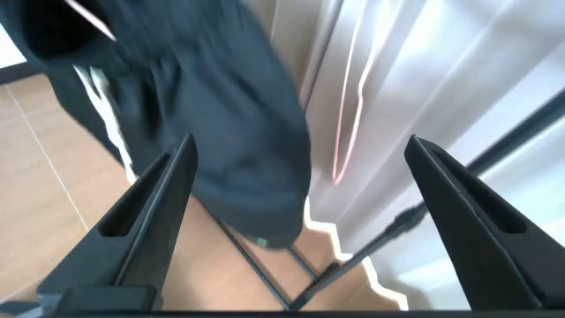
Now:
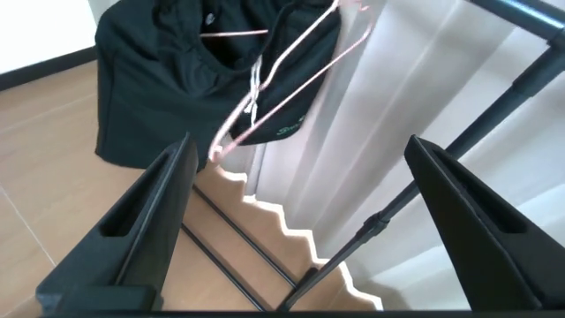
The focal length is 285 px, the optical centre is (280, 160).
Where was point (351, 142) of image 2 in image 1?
[386, 136]
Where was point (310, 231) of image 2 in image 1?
[334, 227]
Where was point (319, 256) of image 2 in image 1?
[342, 251]
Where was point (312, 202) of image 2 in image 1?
[340, 196]
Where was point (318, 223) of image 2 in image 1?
[343, 219]
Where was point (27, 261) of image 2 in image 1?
[67, 229]
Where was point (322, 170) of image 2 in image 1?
[352, 164]
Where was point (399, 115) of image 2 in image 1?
[441, 109]
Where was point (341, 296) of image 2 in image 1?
[363, 293]
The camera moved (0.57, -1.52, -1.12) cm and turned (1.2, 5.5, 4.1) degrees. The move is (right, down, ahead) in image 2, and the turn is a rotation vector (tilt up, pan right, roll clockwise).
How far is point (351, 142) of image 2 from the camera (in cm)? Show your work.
Match in image 1: (386, 136)
Lens distortion: small
Without the rotation = (386, 136) rotated by (-1.2, -5.5, -4.1) degrees = (354, 136)
Disparity in y = 136 - 142 = -6 px, too small to triangulate
Estimated depth ≈ 77.2 cm
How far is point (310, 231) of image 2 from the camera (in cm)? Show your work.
Match in image 1: (334, 227)
Lens distortion: small
Without the rotation = (334, 227) rotated by (-1.2, -5.5, -4.1) degrees = (311, 229)
Disparity in y = 229 - 231 = -2 px, too small to triangulate
Estimated depth ≈ 126.2 cm
